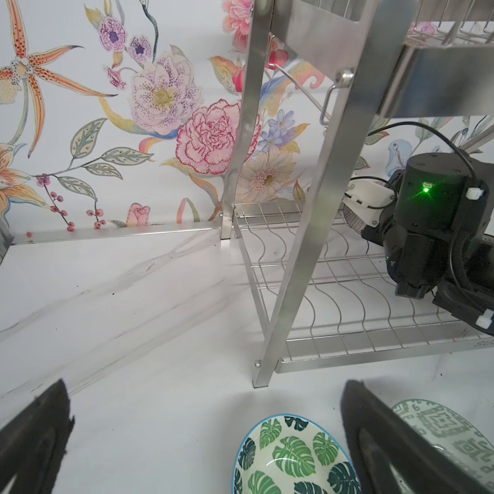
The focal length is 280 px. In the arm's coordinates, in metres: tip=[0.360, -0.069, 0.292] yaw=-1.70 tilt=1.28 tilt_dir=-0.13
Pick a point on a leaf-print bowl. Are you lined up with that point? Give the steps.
Leaf-print bowl: pixel (293, 457)
Spot straight below the gripper: below the picture
Gap right in the picture ~ 0.104 m
Gap up in the picture ~ 0.035 m
Picture right, in the arm's axes = (cos(yaw), sin(yaw)) = (cos(-1.70), sin(-1.70)) = (-0.129, -0.992)
Picture up, in the arm's axes = (-sin(yaw), cos(yaw)) = (0.992, -0.129)
Move = gap right * picture right + gap up * picture up = 0.104 * (-0.129, -0.992) + 0.035 * (0.992, -0.129) = (0.021, -0.108) m
New position = tip + move = (0.360, -0.069) + (0.021, -0.108) = (0.381, -0.177) m
Length of the move = sqrt(0.021**2 + (-0.108)**2) = 0.110 m
Lined up (within 0.02 m)? 0.110 >= 0.02, so no
